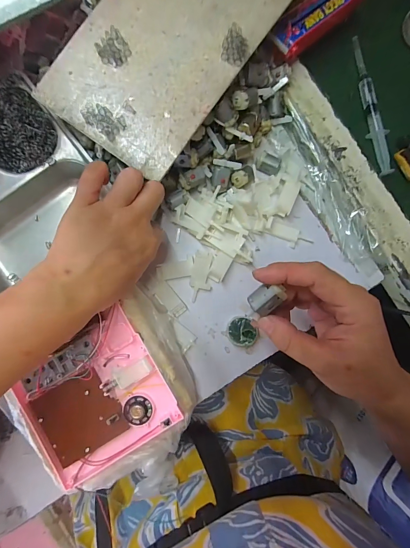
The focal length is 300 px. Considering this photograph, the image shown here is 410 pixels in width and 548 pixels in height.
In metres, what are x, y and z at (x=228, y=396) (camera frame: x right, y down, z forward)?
(0.031, 0.160, 0.386)

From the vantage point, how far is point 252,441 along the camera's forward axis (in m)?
0.37

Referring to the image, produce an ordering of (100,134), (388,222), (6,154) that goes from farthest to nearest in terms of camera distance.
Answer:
(388,222), (6,154), (100,134)

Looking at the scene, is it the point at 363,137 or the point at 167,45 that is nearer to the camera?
the point at 167,45

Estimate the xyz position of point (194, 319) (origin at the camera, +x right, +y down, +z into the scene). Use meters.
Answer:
(-0.012, 0.052, 0.338)

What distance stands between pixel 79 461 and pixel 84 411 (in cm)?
5.1

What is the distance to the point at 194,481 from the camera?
12.68 inches

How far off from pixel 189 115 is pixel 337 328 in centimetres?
22.7

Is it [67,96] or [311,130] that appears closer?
[67,96]

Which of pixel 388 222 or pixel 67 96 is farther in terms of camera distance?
pixel 388 222

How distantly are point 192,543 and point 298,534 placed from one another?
0.275 ft

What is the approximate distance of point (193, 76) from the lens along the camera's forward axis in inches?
10.98

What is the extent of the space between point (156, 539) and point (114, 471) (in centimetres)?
8.6

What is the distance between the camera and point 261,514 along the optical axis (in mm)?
226

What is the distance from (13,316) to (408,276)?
1.290ft

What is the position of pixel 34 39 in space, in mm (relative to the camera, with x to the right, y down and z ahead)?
(-198, -271, 342)

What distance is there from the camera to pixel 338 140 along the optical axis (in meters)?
0.34

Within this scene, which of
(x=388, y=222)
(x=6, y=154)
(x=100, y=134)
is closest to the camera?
(x=100, y=134)

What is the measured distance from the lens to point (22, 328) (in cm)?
20.6

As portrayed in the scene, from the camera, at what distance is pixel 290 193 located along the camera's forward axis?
1.103ft

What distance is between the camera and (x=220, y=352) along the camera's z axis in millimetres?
337

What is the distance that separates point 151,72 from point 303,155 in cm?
19.4

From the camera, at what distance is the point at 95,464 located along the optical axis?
0.29 meters
